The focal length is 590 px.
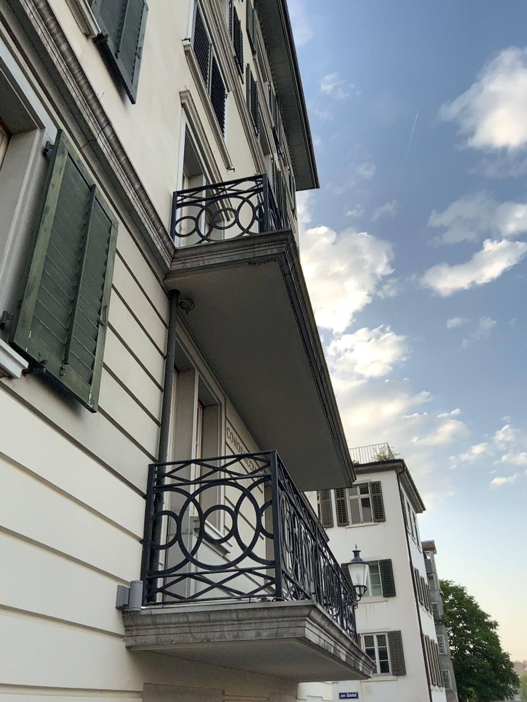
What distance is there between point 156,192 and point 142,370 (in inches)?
66.3

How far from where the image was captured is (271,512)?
11.5 feet

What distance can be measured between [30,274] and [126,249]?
1.29 metres

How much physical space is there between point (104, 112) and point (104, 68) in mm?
791

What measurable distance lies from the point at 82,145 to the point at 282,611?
284cm

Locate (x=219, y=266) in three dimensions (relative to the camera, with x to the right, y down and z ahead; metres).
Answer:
(-0.35, -0.64, 4.51)

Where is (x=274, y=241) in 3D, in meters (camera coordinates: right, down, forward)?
(0.08, -0.83, 4.50)

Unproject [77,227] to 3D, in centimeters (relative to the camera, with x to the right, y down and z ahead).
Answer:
(-101, -66, 316)

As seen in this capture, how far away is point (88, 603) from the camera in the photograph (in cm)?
287

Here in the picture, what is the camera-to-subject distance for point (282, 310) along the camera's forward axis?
16.4 feet

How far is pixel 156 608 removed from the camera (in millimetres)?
3168

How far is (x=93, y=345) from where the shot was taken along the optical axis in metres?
3.17

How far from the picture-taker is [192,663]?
408 cm

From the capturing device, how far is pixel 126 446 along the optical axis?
361cm

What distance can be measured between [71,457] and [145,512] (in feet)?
3.18

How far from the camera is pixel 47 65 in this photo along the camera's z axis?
10.2 ft

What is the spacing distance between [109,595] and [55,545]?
0.62 metres

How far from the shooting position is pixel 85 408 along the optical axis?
3076 mm
